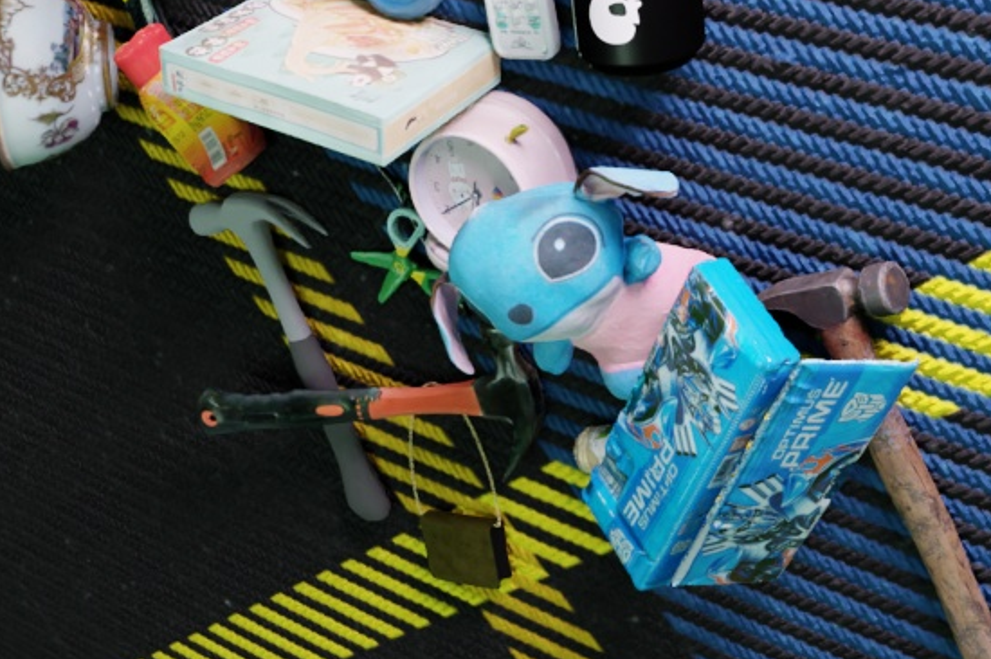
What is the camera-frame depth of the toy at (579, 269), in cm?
109.0
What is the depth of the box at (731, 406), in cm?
109.9
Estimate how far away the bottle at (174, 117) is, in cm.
131.0
